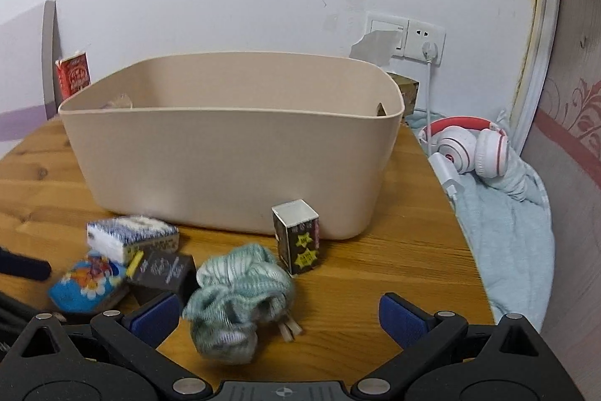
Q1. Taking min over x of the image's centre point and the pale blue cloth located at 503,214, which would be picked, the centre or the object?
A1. the centre

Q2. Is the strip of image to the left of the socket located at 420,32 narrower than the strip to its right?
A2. no

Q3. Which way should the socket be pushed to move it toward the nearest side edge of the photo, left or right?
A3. right

